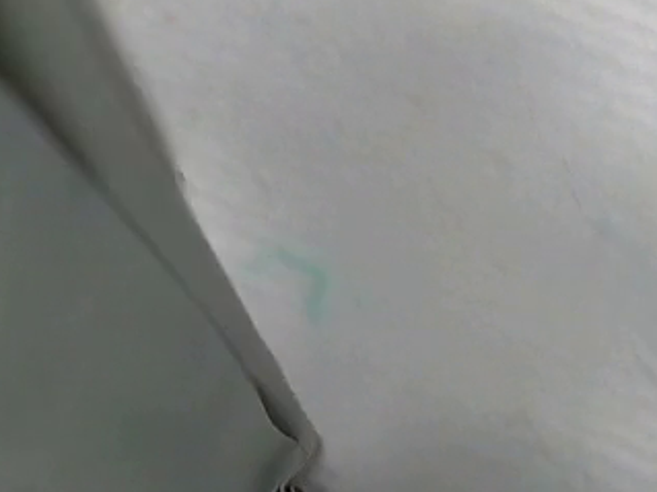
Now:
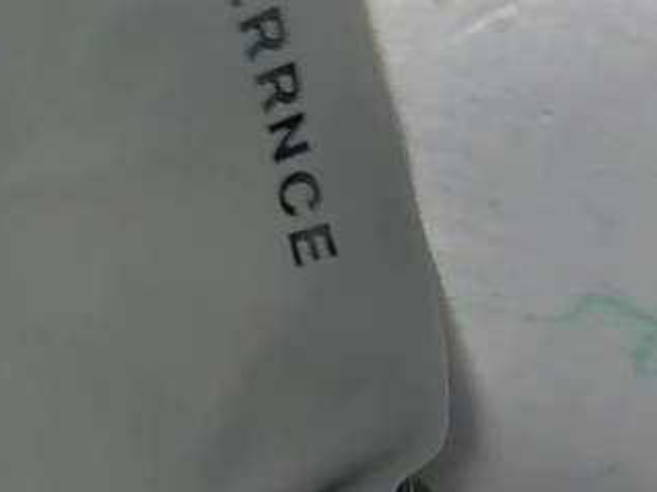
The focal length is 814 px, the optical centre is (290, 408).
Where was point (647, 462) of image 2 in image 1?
[327, 393]
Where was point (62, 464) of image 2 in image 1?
out of view
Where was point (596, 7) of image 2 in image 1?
[246, 5]
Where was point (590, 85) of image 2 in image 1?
[248, 72]
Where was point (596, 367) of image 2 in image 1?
[278, 315]
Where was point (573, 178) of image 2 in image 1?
[243, 152]
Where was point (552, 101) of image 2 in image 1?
[219, 86]
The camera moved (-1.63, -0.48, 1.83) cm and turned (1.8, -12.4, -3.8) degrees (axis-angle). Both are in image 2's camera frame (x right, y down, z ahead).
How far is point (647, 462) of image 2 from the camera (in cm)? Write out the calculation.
Same point in image 1: (327, 393)
Lens distortion: small
Corrected for the turn = (327, 393) rotated by (-1.8, 12.4, 3.8) degrees = (508, 427)
Shift in x = 508 - 647 = -139 px
Pixels from centre = 508 - 290 = 218 px
Depth = (focal length · move right - pixels from centre · move ahead) / shift = (814 · (-1.63) - 218 · 1.83) / (-139) = (-1326.82 - 398.94) / (-139) = -1725.76 / (-139) = 12.4 cm
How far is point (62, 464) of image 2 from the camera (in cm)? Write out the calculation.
Same point in image 1: out of view, so can't triangulate
Depth by eye ≈ 17.3 cm
